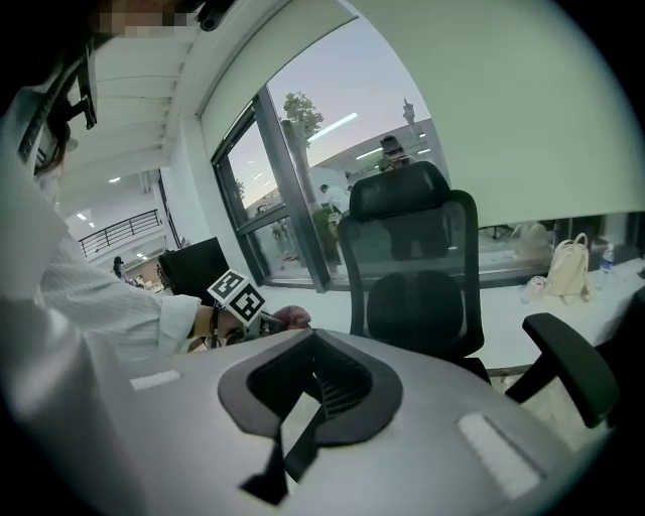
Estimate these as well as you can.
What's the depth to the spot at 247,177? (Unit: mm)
Looks like 1227 mm.
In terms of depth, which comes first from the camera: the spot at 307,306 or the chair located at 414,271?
The chair located at 414,271, by the look of it.
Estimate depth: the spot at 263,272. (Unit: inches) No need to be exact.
It's roughly 69 in from the lens.
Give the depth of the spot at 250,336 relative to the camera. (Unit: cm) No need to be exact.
About 26 cm.
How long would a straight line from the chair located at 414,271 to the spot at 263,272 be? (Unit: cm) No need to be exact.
About 163 cm, straight-line.
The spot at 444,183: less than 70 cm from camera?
Yes.
